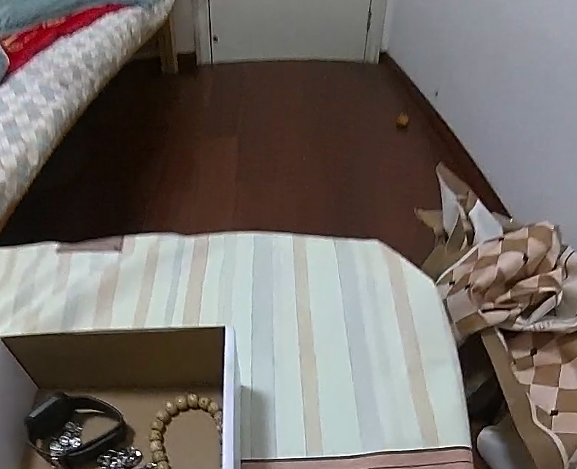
### Is the spot at pixel <292, 134> set back farther from the camera than the spot at pixel <294, 360>?
Yes.

### In three-dimensional space, how far apart are the spot at pixel <548, 431> and the spot at pixel <312, 324>? Round it. Reply in plain English.
approx 42cm

### nearer the camera? the spot at pixel <181, 119> or the spot at pixel <553, 456>
Reply in plain English.
That's the spot at pixel <553, 456>.

### Tell me by how much the spot at pixel <548, 431> is farther from the camera than the spot at pixel <312, 324>. Round it. Reply in plain English.
It's 15cm deeper.

### What depth does the camera see the spot at pixel <405, 303> at? Round it. Reply in plain English.
The spot at pixel <405, 303> sits about 38cm away.

### Say how far the spot at pixel <294, 360> is from the spot at pixel <553, 456>. Round it. Reply in plain English.
Close to 44cm.

